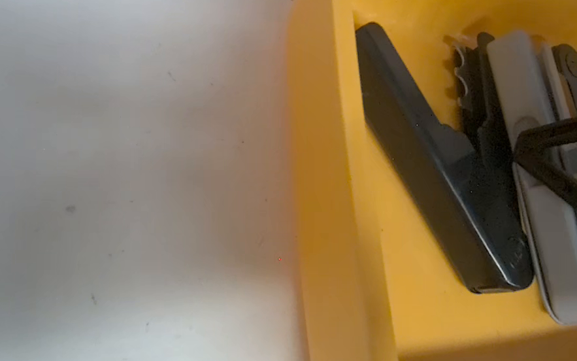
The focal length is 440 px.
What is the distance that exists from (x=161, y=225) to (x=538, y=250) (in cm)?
18.0

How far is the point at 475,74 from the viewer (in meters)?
0.253

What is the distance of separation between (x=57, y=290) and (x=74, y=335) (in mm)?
15

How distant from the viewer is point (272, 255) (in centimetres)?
19.1

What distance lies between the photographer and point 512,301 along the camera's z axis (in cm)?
24.8

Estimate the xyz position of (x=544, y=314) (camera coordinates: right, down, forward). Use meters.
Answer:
(0.145, 0.071, 0.256)

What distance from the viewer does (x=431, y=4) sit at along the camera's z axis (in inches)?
9.75

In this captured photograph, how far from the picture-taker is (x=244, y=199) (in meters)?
0.190

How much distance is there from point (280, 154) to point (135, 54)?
75mm

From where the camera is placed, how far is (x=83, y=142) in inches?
6.50

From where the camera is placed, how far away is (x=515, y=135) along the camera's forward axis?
23.2cm

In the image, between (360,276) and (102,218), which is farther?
(102,218)

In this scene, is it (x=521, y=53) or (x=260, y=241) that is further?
(x=521, y=53)

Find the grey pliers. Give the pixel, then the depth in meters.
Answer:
[557,248], 0.213 meters

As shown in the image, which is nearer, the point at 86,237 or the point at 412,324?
the point at 86,237

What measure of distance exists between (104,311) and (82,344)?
12 mm

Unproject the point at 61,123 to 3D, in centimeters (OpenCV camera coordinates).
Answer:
(-8.6, -2.0, 16.3)

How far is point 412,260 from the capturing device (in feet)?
0.728
